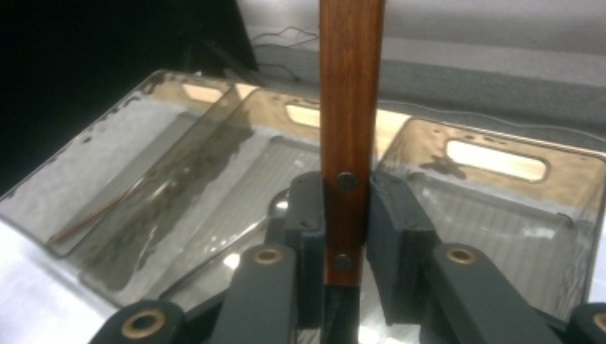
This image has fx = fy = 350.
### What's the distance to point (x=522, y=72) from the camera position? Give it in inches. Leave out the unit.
55.0

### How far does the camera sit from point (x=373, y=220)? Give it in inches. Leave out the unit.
3.4

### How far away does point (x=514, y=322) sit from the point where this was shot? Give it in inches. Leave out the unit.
2.0

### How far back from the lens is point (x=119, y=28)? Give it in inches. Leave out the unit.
43.1

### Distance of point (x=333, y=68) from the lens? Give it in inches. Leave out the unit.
3.0

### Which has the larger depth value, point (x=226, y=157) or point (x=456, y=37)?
point (x=456, y=37)

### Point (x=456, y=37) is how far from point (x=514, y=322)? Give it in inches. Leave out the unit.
74.2

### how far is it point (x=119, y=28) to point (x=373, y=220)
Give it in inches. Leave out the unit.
49.4

